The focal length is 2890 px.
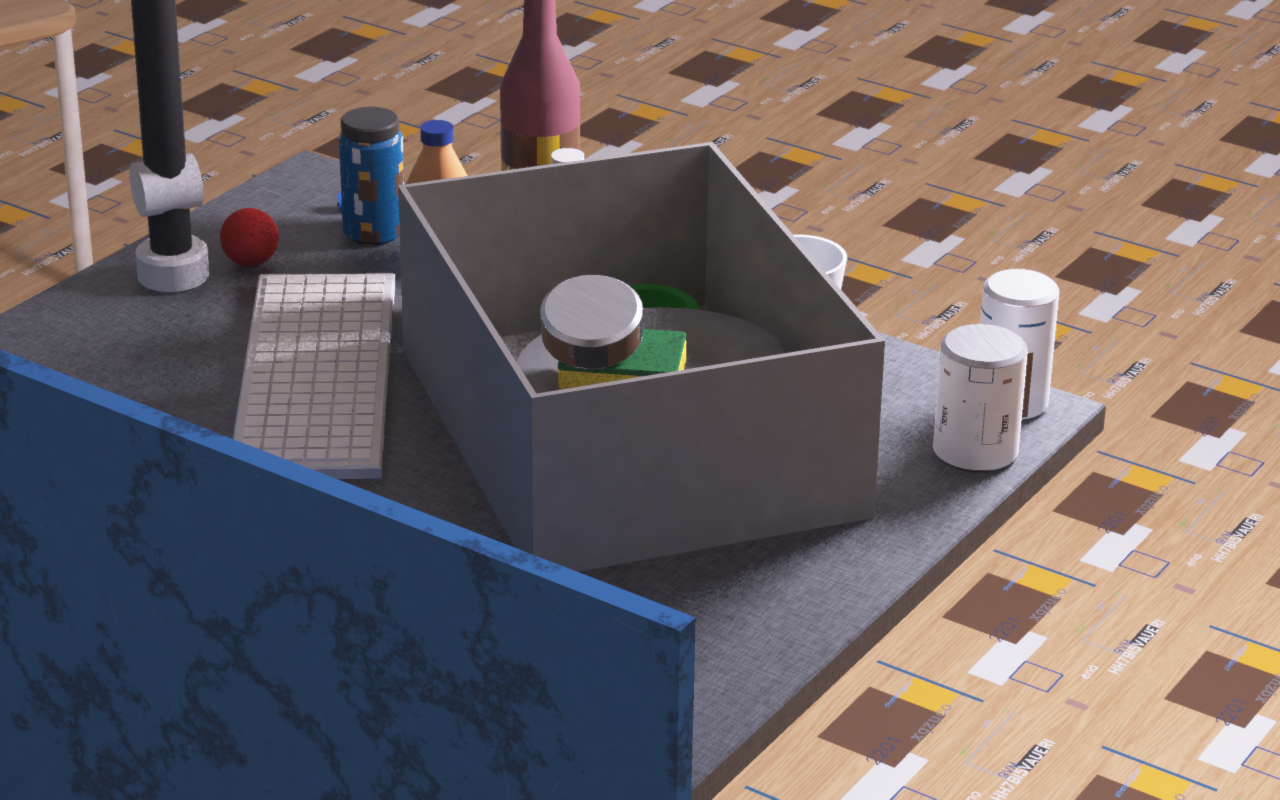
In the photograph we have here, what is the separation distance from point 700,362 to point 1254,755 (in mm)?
1274

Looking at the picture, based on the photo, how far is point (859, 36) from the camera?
210.86 inches

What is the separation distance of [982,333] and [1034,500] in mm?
1507

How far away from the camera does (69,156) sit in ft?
14.197

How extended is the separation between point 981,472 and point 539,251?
0.465 m

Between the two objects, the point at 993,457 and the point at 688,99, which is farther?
the point at 688,99

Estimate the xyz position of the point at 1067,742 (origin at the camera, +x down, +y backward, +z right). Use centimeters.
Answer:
(41.2, -347.8, 51.5)

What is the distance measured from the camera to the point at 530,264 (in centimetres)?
266.1

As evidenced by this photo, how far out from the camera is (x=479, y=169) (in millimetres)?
4843

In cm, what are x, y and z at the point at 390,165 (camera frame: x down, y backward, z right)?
(-22.8, -281.1, -24.3)

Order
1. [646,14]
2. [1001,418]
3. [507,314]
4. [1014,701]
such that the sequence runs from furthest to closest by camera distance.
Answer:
[646,14], [1014,701], [507,314], [1001,418]

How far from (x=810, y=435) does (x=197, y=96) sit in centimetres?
292.9

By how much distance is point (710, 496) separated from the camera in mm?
2360

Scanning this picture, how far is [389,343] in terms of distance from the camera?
8.709ft

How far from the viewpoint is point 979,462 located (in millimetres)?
2483

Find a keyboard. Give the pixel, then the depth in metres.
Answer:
(319, 371), 2.599 metres

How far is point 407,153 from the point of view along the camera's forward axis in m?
4.894

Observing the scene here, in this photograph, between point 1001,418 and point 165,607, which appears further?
point 1001,418
